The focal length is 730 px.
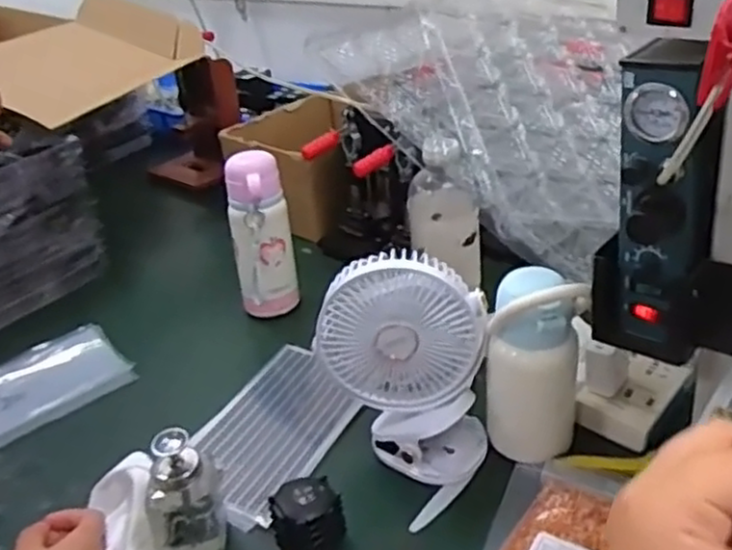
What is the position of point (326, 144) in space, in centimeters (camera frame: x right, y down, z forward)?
(-5.3, -17.8, 97.4)

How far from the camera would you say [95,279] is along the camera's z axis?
1.11 metres

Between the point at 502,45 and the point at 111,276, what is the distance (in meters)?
0.68

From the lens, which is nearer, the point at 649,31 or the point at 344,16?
the point at 649,31

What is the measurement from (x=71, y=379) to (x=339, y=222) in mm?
432

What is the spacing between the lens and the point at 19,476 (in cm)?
74.1

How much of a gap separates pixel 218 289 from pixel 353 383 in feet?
2.15

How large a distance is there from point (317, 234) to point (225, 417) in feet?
1.29

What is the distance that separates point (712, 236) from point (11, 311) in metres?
0.89

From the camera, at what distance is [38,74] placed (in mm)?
1139

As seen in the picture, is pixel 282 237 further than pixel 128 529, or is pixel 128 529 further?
pixel 282 237

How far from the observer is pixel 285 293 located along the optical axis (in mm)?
954

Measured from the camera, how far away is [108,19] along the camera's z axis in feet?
4.84

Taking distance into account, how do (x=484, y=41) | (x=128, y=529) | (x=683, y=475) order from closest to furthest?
(x=683, y=475), (x=128, y=529), (x=484, y=41)

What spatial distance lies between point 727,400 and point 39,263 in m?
0.89

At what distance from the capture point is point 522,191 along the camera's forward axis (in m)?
0.72

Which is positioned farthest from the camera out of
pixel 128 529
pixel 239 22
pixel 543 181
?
pixel 239 22

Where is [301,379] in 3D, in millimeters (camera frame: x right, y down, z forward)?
(-70, 114, 821)

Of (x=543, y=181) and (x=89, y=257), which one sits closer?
(x=543, y=181)

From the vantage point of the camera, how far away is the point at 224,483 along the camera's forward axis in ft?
2.29

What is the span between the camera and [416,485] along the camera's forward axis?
2.285 ft

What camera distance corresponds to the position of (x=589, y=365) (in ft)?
2.37

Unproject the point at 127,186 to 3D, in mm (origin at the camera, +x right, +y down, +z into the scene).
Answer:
(-515, -193, 1570)
